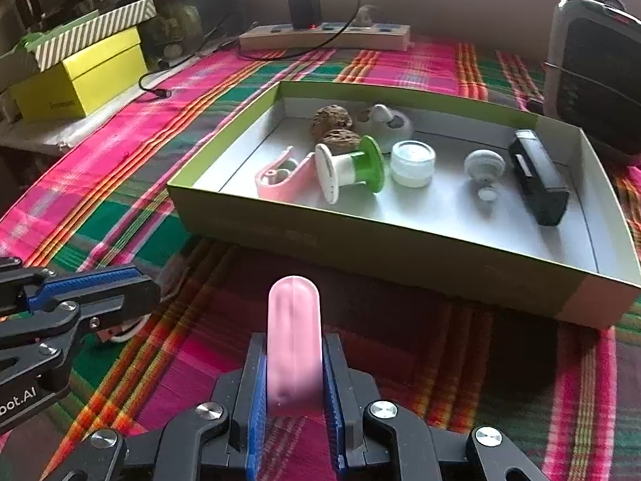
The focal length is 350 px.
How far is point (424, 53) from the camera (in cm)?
37.8
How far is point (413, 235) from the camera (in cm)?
12.8
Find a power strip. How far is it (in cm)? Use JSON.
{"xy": [378, 36], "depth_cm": 38.2}
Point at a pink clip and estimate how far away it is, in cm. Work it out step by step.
Position in the image: (294, 302)
Endpoints: (267, 345), (321, 345)
Size in the image = 321 − 267 = 54 px
True size ≈ 1.7 cm
Depth = focal length × true size / size in the image = 350 × 1.7 / 54 = 11.0 cm
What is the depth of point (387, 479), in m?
0.06
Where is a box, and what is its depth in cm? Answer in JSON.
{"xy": [434, 236], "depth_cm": 12.3}
